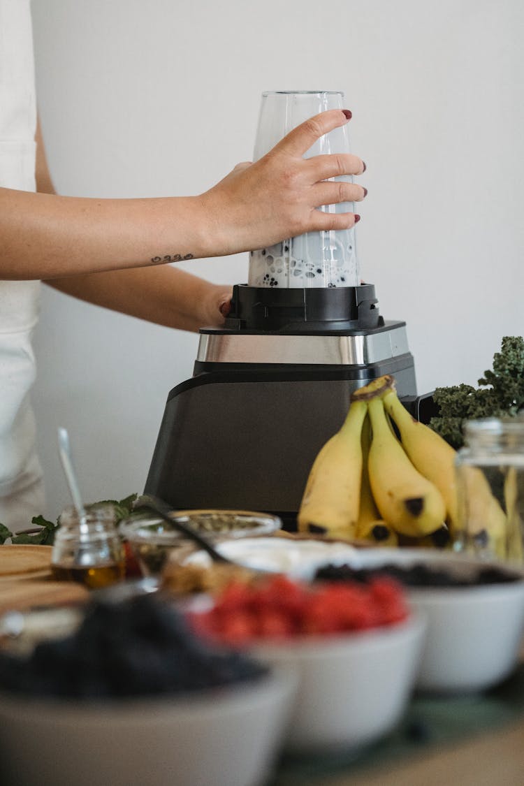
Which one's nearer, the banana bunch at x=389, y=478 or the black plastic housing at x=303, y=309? the banana bunch
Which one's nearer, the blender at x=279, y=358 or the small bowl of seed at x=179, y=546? the small bowl of seed
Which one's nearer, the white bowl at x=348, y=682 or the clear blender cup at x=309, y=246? the white bowl
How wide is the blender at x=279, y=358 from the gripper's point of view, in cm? ~20.7 centimeters
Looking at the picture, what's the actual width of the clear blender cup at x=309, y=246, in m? ~0.105 meters
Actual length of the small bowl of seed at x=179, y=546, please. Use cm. ~10.8 centimeters
